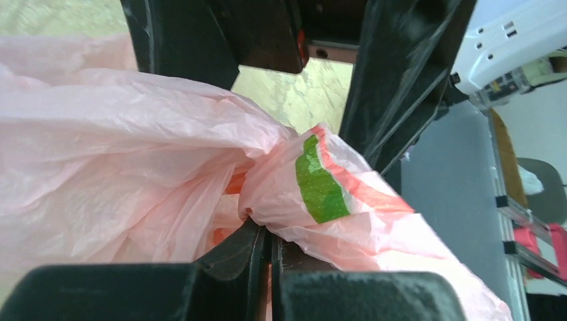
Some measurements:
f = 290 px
Q: Roughly how far is the spot at pixel [230, 178] from the spot at pixel [389, 233] in the actual scene in millimetres? Tell me briefly.
A: 73 mm
Q: How far back is the spot at pixel [208, 36] relative to the spot at pixel [389, 233], as seen by the camera in millimetres? Answer in a sentence.
A: The spot at pixel [208, 36] is farther by 58 mm.
Q: Report the depth value at the spot at pixel [157, 178]. (Unit: millimetres) Tell me briefly.
A: 127 mm or so.
